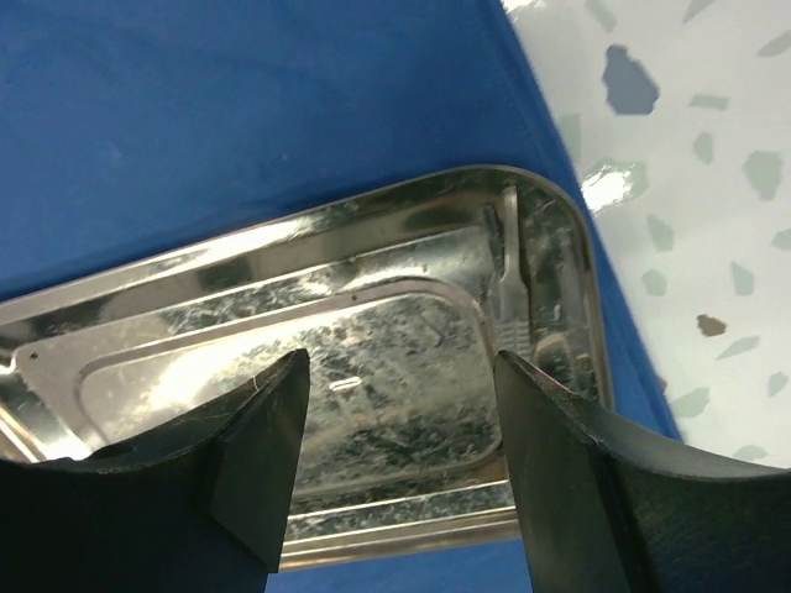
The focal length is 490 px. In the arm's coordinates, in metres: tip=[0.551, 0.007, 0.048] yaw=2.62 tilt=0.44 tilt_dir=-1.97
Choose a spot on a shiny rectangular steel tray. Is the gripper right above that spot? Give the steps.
Shiny rectangular steel tray: at (402, 283)
Where the gripper would land: (405, 326)
Offset right in the image ~ -0.001 m
Offset up in the image ~ 0.017 m
Image right, in the arm's axes = (cos(yaw), sin(yaw)) = (cos(2.62), sin(2.62)) = (-0.867, 0.498)
Image up, in the arm's axes = (-sin(yaw), cos(yaw)) = (-0.498, -0.867)
Move = offset right * image right + offset up * image up = -0.001 * (-0.867, 0.498) + 0.017 * (-0.498, -0.867) = (-0.008, -0.015) m
Target = tip + move = (0.551, 0.007) + (-0.008, -0.015) = (0.543, -0.008) m
Distance to move = sqrt((-0.008)**2 + (-0.015)**2) = 0.017 m
Lined up (within 0.02 m)? 0.017 < 0.02, so yes
